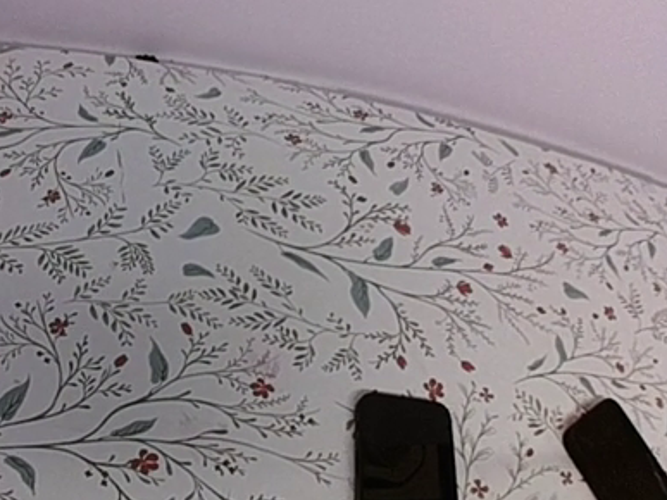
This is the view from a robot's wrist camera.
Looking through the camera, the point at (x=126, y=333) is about 0.36 m away.
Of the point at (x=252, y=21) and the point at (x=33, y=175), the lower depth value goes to the point at (x=33, y=175).
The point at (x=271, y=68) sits 0.60 m from the camera.
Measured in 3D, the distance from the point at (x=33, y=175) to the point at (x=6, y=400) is 0.19 m.
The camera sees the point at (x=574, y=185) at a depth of 0.65 m.
